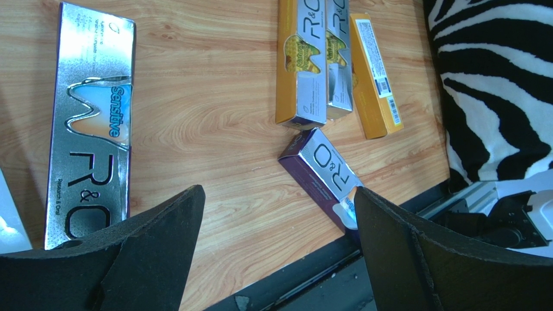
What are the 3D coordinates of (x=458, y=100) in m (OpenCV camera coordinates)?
(0.359, -0.116, 0.561)

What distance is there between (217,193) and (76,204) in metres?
0.124

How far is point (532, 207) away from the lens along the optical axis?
40.2cm

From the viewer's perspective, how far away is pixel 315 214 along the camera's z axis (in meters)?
0.360

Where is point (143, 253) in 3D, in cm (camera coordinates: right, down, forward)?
(-4.0, 2.8, 8.2)

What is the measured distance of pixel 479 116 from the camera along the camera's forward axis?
531mm

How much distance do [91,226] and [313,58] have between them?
0.285 meters

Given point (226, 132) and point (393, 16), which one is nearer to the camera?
point (226, 132)

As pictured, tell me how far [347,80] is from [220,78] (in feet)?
0.544

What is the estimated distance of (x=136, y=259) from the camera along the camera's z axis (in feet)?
0.257

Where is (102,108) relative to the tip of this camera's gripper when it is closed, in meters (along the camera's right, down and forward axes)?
(-0.131, -0.056, 0.057)

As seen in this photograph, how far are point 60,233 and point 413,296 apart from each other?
0.208 meters

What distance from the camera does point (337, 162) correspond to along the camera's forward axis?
33.9 centimetres

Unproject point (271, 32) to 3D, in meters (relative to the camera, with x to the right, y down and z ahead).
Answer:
(-0.012, -0.162, 0.360)

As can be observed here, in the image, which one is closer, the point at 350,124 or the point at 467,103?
the point at 350,124

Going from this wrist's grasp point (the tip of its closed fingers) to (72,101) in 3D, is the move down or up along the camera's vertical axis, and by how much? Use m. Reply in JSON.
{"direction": "up", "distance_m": 0.059}

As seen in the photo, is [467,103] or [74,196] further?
[467,103]

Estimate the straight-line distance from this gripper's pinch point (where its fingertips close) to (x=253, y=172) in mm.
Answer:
170

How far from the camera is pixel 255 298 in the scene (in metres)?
0.311

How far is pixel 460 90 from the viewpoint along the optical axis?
556 mm

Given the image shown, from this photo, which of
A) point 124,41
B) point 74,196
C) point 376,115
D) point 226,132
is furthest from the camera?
point 376,115

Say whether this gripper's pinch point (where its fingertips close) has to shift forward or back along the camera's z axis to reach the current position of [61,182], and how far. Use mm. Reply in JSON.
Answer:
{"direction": "forward", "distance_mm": 36}

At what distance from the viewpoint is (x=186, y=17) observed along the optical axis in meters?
0.296

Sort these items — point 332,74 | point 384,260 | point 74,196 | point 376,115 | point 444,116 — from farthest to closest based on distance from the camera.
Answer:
point 444,116 → point 376,115 → point 332,74 → point 74,196 → point 384,260

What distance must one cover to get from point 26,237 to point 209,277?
0.502 ft

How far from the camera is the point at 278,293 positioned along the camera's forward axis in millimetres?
328

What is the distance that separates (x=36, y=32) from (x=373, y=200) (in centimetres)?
28.0
